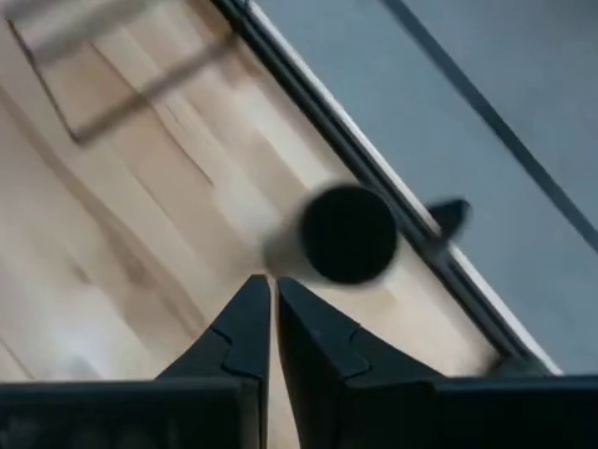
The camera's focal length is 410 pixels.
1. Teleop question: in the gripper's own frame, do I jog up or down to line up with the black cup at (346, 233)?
Down.
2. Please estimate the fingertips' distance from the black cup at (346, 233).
Around 22.8 cm.
